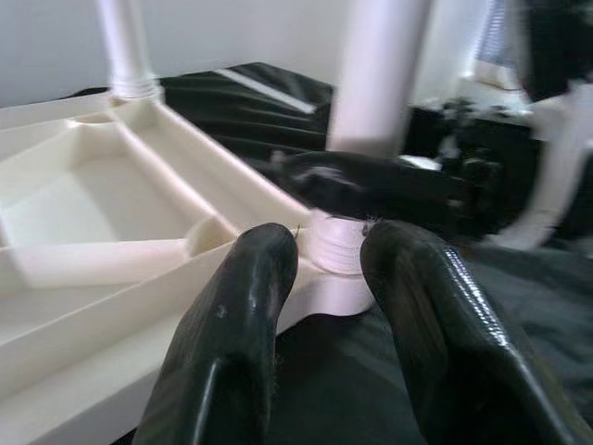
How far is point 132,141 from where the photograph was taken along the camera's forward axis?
312 mm

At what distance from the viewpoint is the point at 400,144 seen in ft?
0.555

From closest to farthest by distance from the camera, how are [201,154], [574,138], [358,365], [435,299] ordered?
[435,299]
[574,138]
[358,365]
[201,154]

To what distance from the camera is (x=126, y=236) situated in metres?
0.251

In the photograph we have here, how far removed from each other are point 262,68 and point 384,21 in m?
0.526

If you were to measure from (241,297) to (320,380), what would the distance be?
157 millimetres

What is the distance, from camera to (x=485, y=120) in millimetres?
159

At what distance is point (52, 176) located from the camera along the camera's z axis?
29.0 centimetres

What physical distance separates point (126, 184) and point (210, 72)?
0.335 m

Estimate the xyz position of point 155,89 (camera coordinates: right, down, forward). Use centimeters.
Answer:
(-14.7, -13.3, 37.3)

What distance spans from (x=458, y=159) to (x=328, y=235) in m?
0.071

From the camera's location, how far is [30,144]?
300 mm

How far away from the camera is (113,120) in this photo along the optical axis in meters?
0.337

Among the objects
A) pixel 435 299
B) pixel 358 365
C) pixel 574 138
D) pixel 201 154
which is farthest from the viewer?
pixel 201 154

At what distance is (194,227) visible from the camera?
0.230 metres

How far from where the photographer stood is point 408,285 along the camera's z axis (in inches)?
2.86

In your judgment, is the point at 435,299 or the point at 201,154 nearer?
the point at 435,299

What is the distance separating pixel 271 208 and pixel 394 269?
7.16 inches

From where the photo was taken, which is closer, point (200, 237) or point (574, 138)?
point (574, 138)

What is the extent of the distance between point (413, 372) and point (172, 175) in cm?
24.3

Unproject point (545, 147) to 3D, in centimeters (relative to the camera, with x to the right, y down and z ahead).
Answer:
(9.5, -2.9, 14.6)

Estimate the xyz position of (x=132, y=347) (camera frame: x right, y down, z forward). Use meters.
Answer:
(-0.085, 0.062, 0.186)

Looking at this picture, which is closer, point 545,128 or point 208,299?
point 208,299
